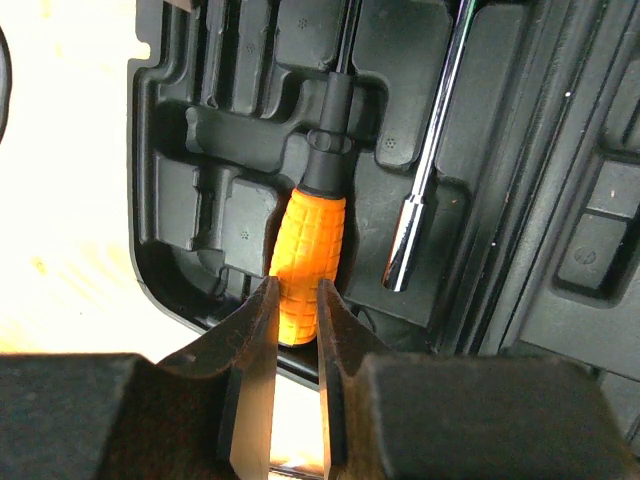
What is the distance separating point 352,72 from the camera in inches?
4.69

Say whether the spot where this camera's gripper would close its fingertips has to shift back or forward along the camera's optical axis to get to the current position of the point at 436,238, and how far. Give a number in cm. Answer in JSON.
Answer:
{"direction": "back", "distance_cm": 2.4}

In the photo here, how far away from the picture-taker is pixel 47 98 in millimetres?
211

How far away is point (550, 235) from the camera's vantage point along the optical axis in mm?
106

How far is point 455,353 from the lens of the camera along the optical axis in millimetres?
123

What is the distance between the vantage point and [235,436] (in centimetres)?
6.1

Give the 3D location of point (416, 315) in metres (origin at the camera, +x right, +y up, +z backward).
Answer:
(0.035, -0.027, -0.137)

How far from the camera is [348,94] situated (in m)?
0.120

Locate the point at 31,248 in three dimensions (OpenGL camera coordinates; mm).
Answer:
(-186, -7, -251)

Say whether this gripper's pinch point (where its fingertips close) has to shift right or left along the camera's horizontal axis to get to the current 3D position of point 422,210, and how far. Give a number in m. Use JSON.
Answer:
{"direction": "right", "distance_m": 0.040}

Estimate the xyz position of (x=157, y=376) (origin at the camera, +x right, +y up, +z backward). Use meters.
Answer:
(-0.016, -0.014, -0.038)

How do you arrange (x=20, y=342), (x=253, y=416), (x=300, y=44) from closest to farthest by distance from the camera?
1. (x=253, y=416)
2. (x=300, y=44)
3. (x=20, y=342)

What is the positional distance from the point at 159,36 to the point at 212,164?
0.049 meters

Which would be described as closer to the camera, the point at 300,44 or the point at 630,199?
the point at 630,199

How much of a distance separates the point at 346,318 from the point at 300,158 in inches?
2.41

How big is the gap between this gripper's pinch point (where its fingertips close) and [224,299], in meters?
0.044

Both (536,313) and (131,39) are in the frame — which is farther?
(131,39)

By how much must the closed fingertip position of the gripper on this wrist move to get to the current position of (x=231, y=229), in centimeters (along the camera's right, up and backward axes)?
(-2.7, 2.3, -0.3)

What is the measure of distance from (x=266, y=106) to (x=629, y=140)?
107 mm

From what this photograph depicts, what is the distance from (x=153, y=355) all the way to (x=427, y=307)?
16.9cm

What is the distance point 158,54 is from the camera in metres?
0.141

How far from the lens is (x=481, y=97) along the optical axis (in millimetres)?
104

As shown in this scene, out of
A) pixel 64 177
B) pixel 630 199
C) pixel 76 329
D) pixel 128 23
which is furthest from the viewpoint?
pixel 76 329

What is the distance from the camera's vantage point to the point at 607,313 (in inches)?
4.14

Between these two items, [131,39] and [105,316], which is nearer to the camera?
[131,39]

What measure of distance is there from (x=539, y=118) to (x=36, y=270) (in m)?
0.292

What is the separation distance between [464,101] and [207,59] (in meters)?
0.090
